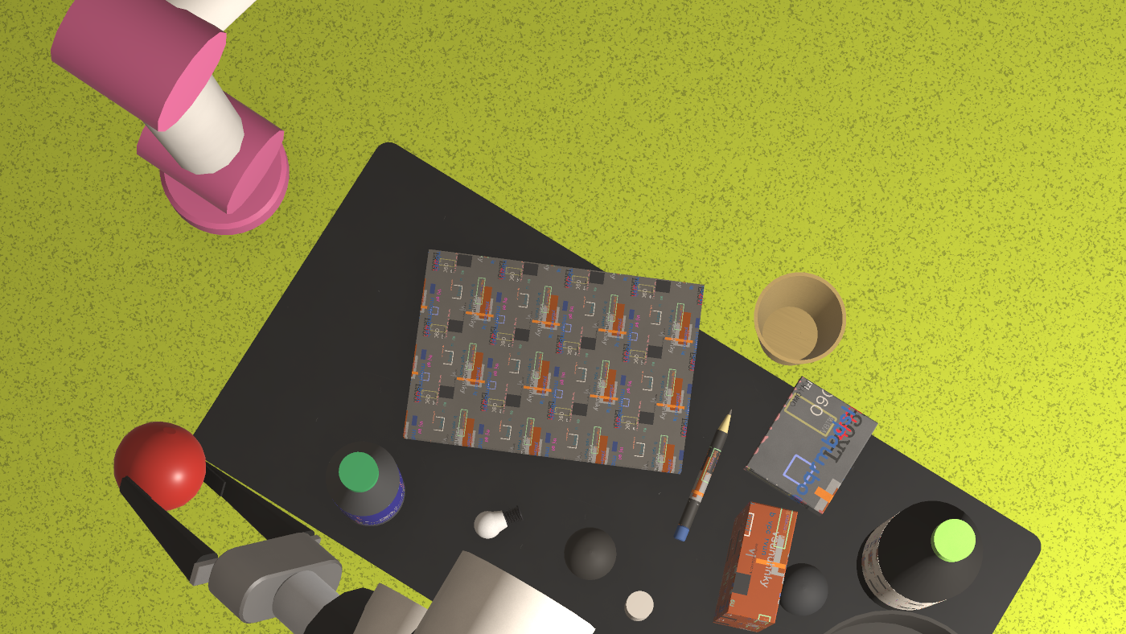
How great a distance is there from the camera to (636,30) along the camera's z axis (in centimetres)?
250.0

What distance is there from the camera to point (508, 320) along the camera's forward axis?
244.5 cm

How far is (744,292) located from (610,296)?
4.45 inches

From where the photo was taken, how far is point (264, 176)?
96.14 inches

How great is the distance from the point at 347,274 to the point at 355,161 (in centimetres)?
9.7

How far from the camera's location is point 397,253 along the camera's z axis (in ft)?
8.094

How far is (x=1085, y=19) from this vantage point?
98.65 inches

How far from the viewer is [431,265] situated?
2.451 metres

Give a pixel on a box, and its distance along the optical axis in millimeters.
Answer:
(811, 446), 2421 millimeters

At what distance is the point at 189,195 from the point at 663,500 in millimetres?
465

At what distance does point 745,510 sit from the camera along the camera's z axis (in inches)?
90.49

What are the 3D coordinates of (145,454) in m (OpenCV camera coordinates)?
(-0.311, 0.103, 2.206)

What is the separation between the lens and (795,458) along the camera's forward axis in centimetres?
241.9

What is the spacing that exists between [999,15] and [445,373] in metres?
0.559

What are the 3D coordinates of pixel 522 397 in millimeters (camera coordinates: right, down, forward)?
(-33, 66, 2436)
